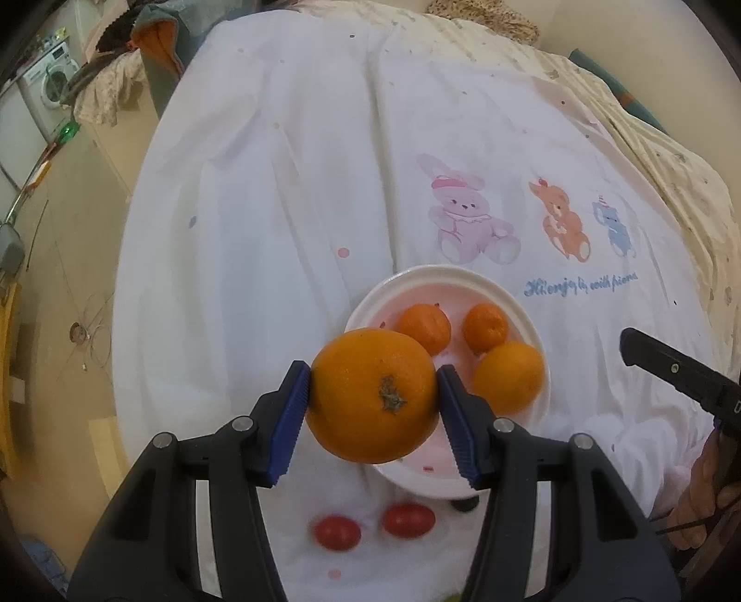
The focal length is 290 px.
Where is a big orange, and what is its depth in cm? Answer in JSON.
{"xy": [373, 394], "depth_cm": 10.1}
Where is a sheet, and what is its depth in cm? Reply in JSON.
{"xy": [301, 209], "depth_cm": 25.7}
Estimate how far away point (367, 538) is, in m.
0.163
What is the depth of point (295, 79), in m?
0.325
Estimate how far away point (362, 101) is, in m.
0.336
